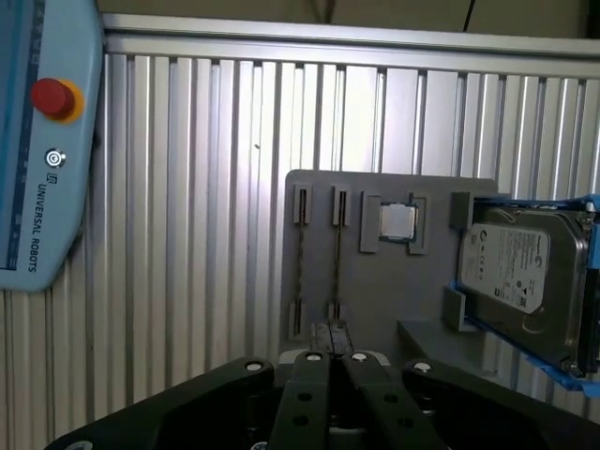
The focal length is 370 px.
> What's the camera depth reading for the ram seen at (336, 259)?
A. 20 in
B. 14 in
B
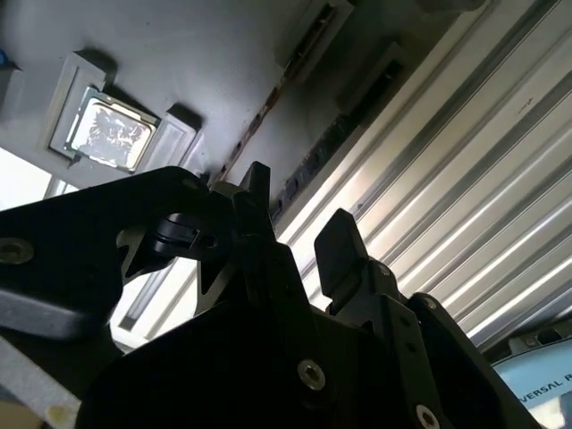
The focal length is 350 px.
> What's the camera depth reading for the spot at (180, 210)?
A. 4 in
B. 8 in
C. 33 in
D. 16 in
A
